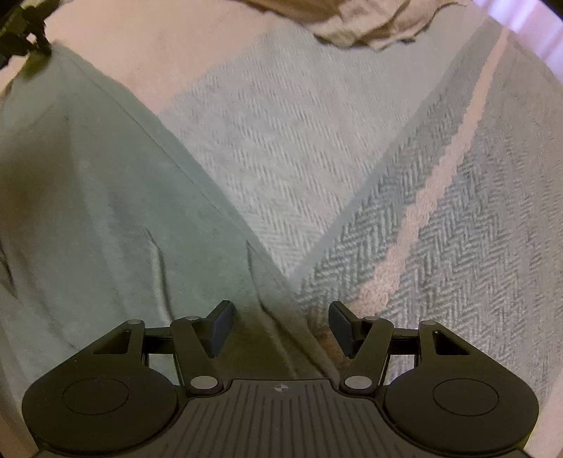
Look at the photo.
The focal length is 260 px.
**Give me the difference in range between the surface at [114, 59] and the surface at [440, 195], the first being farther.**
By about 3.5 cm.

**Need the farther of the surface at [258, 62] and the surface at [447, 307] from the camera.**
The farther one is the surface at [258, 62].

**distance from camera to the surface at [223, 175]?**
Roughly 20.3 cm from the viewpoint.

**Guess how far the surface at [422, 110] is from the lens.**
Depth: 21.9 cm.

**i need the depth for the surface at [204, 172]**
Looks like 20.2 cm.

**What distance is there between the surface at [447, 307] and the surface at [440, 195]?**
My estimate is 10.0 cm.

